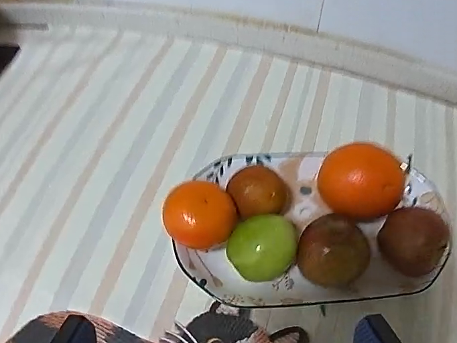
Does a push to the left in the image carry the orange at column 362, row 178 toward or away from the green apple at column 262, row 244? toward
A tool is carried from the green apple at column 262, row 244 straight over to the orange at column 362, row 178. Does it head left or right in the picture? right
